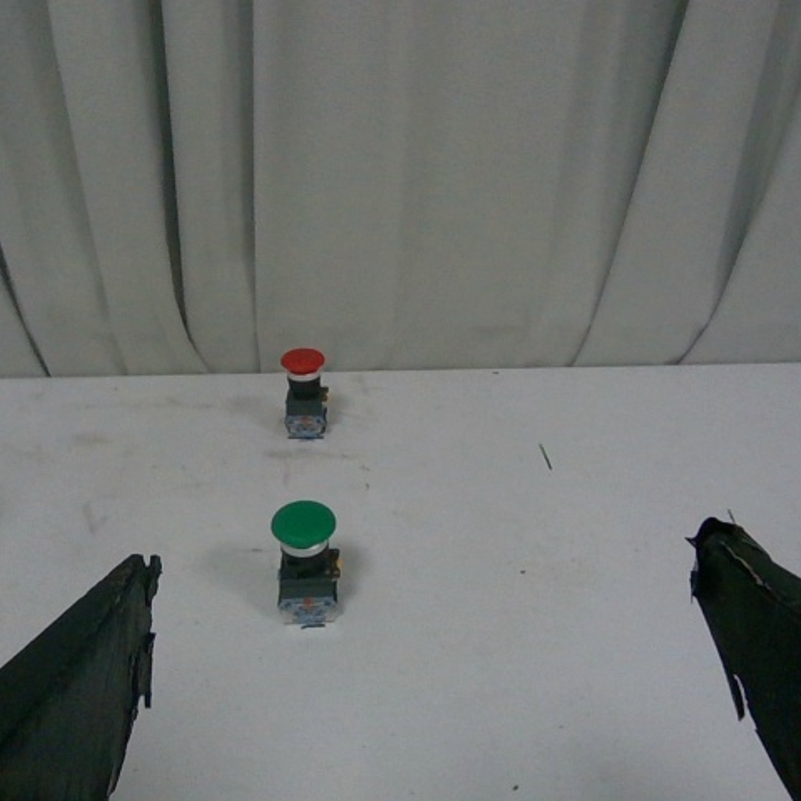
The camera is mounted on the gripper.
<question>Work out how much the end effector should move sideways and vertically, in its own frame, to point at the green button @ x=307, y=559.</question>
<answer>31 mm left; 204 mm down</answer>
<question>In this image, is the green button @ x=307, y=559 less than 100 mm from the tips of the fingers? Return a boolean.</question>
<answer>false</answer>
